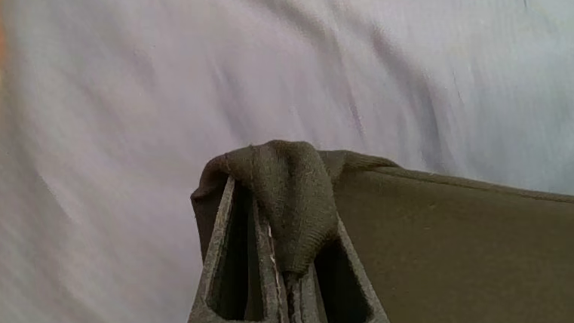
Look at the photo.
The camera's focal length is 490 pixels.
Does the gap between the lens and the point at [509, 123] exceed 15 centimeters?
Yes.

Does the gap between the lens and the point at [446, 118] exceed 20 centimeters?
Yes.

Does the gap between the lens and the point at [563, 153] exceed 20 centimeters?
Yes.

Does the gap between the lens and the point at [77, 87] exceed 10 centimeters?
Yes.

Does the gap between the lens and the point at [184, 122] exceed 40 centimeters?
No.

